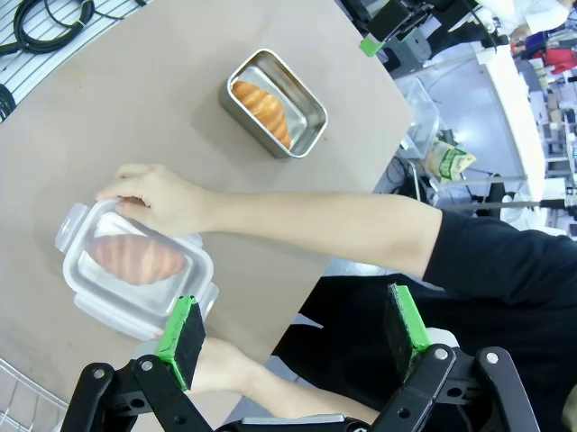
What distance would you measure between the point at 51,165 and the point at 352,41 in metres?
0.69

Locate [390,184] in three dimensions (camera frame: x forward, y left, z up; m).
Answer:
(2.087, -0.674, 0.254)

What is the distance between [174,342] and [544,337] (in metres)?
0.45

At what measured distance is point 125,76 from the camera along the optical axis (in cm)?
42.8

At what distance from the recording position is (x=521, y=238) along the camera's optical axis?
354 millimetres

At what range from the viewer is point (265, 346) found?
22.22 inches

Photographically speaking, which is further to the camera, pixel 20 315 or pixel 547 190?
pixel 547 190

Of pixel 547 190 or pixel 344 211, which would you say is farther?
pixel 547 190

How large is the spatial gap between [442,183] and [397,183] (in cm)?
33.5

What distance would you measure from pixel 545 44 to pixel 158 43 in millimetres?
5275

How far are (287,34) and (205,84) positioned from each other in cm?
22.4

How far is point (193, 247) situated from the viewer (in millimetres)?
440

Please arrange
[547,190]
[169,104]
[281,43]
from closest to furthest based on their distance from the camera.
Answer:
[169,104] < [281,43] < [547,190]

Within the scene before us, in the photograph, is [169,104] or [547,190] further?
[547,190]

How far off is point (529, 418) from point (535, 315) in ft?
1.31

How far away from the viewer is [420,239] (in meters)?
0.38

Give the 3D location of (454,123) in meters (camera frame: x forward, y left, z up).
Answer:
(2.499, -1.435, 0.861)

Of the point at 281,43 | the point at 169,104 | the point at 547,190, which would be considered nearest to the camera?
the point at 169,104

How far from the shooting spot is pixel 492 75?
136.0 centimetres

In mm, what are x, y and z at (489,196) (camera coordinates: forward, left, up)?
(2422, -1709, 227)

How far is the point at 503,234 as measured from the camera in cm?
36.2

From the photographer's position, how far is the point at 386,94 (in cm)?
76.3

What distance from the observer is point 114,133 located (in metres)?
0.42
